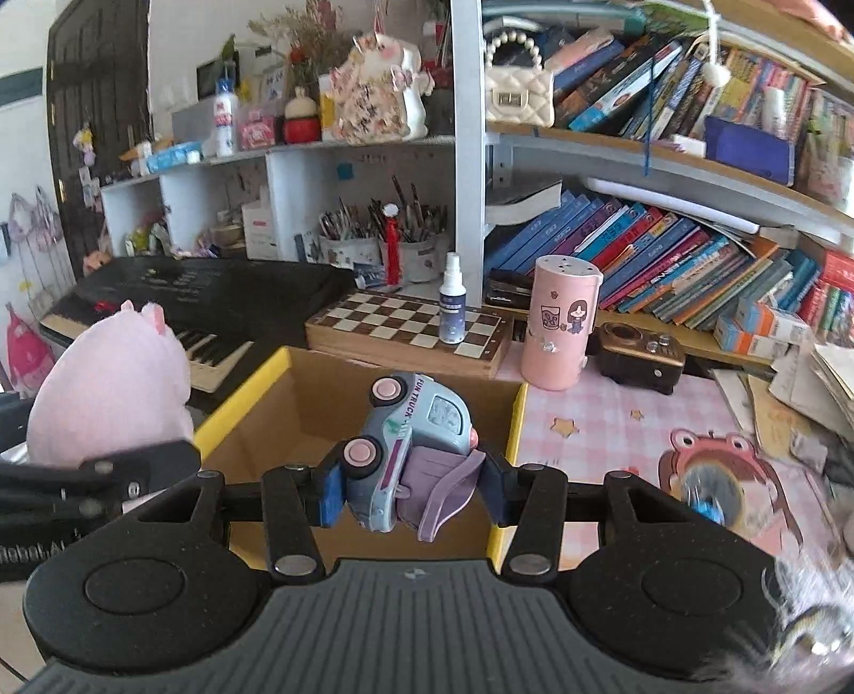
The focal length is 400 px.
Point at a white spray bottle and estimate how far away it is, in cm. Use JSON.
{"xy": [450, 299], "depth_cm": 48.5}
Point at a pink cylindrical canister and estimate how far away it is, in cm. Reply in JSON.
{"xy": [558, 323], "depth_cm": 45.4}
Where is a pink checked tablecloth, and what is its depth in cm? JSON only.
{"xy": [614, 422], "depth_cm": 44.2}
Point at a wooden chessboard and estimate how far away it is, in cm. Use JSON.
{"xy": [411, 330], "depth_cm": 55.5}
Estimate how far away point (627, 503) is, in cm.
7.1
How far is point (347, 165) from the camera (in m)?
0.875
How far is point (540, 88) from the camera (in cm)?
42.9
